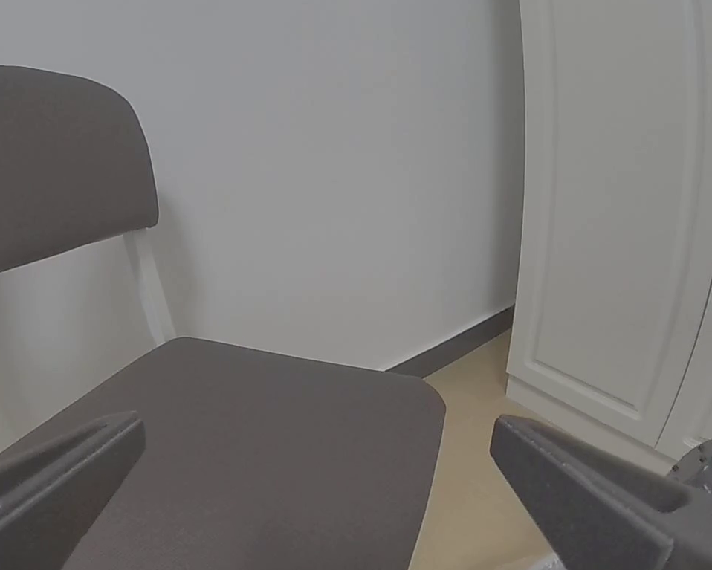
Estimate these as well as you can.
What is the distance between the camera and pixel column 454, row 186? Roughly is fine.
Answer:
95 centimeters.
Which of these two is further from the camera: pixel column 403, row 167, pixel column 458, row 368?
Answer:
Pixel column 458, row 368.
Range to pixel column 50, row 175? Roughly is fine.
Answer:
30 centimeters.
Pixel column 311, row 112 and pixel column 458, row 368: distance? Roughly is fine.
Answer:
84 centimeters.
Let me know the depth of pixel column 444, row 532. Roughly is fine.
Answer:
67 centimeters.
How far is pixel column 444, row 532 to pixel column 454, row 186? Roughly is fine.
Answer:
78 centimeters.
